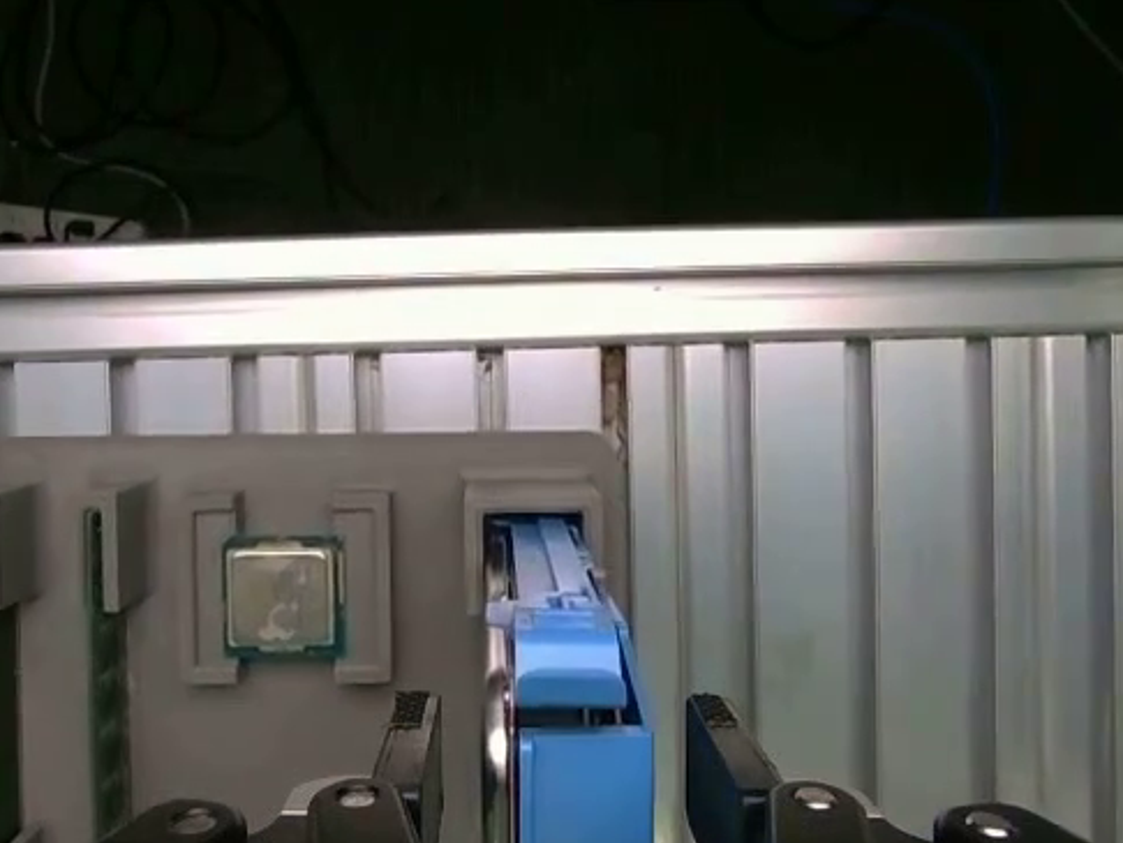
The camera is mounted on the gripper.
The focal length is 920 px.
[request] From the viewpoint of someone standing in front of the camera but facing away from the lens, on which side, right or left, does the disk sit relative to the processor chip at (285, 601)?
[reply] Right.
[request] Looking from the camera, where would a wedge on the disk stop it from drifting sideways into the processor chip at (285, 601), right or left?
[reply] Left.
